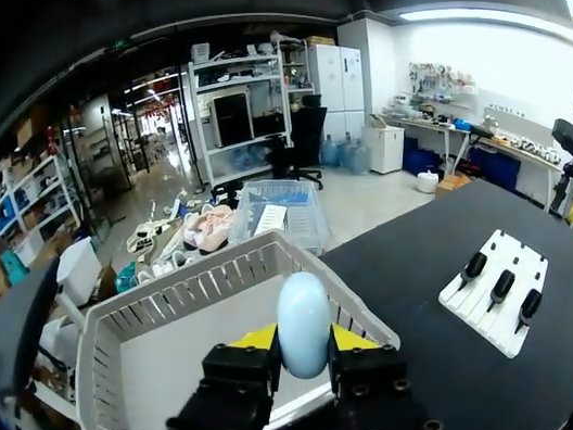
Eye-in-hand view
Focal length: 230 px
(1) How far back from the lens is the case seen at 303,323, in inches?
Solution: Depth: 3.3 in.
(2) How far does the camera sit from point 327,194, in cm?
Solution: Looks like 243.0 cm.
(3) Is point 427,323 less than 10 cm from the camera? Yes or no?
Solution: No.
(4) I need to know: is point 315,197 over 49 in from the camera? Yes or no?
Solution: No.
